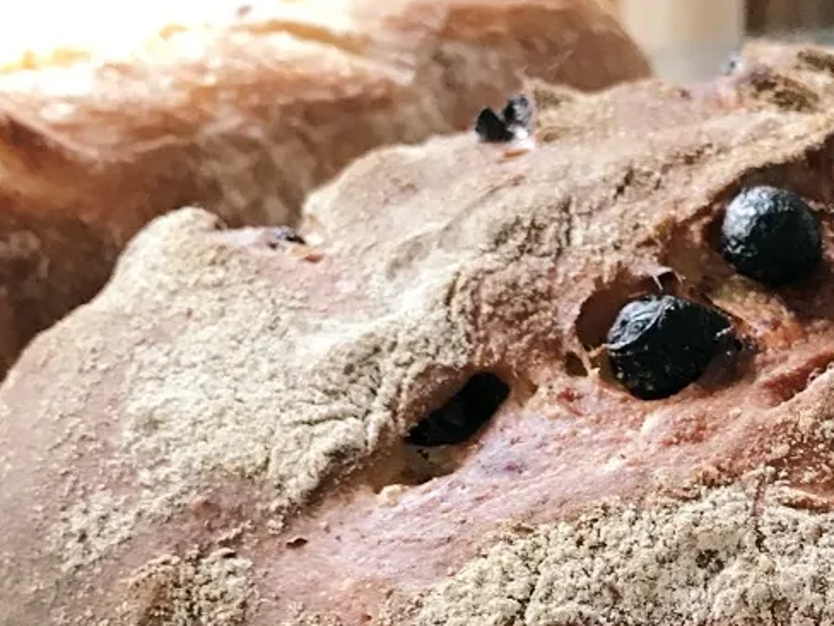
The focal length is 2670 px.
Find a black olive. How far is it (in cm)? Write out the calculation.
Location: (665, 344)
Edge pixels: (609, 365), (728, 322)
Size in pixels = sqrt((728 - 609)**2 + (365 - 322)**2) = 127 px
Actual size ~ 1.7 cm
Distance = focal length * actual size / size in pixels = 2670 * 1.7 / 127 = 35.7 cm
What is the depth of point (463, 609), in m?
0.328
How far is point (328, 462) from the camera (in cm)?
35.2
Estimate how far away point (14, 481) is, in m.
0.369
